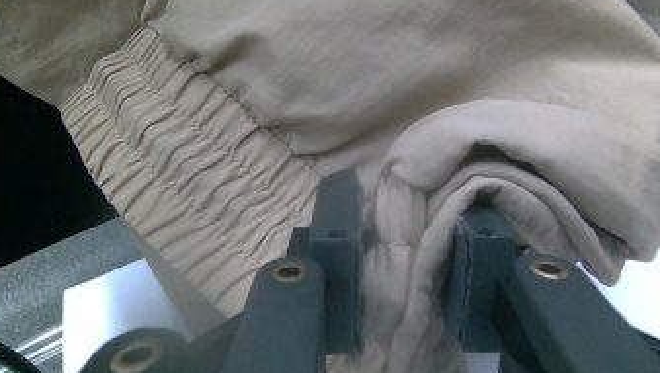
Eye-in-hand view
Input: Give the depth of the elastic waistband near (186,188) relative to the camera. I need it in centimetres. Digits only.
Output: 18.2
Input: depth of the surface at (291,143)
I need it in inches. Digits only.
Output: 6.7
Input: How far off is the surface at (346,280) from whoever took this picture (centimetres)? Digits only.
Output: 7.8
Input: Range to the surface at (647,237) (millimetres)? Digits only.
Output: 85
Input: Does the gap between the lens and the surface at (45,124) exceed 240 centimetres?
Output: No.
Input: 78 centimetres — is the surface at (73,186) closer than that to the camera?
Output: No.
